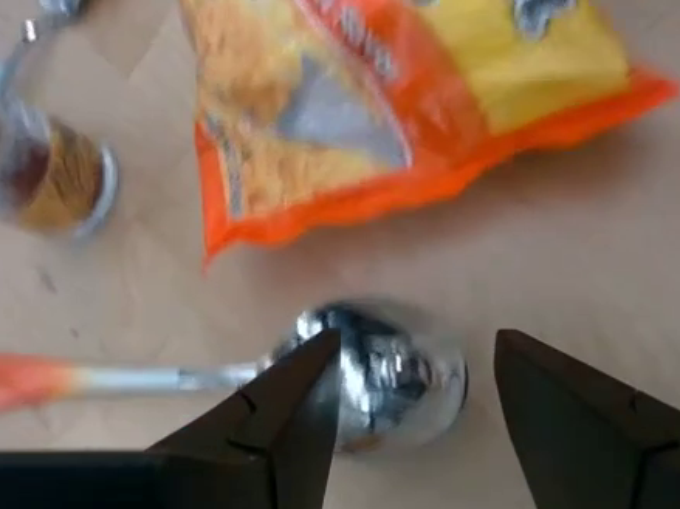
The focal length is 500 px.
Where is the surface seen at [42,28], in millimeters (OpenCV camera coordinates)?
(-129, -98, 224)

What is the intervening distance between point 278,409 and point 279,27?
0.332 feet

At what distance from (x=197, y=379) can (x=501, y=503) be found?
97 millimetres

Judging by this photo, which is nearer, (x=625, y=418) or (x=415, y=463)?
(x=625, y=418)

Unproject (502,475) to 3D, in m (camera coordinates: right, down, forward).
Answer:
(0.040, 0.055, 0.121)

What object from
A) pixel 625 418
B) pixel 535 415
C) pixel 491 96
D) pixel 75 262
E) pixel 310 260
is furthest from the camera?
pixel 75 262

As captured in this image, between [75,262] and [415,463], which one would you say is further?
[75,262]

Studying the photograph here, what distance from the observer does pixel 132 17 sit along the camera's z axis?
203mm

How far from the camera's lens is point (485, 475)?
0.402ft

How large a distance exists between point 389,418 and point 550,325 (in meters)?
0.046

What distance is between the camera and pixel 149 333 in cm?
17.3

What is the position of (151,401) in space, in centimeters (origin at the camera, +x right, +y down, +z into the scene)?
(-6.2, 4.9, 16.8)

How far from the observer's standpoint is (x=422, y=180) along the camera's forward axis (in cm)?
12.1

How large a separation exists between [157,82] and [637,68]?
0.160 m

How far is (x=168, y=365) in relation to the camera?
0.168m

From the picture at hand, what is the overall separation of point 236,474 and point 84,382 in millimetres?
157

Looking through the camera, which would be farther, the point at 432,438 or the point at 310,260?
the point at 310,260

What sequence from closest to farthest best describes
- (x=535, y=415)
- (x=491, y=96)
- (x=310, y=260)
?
(x=535, y=415), (x=491, y=96), (x=310, y=260)

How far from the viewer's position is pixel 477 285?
131 millimetres

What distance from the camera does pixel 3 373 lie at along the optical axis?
19.6 centimetres

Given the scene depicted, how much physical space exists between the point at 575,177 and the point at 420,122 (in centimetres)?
4.3

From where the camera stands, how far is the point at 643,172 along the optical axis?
4.70 inches

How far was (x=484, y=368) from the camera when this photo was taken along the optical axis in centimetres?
12.7
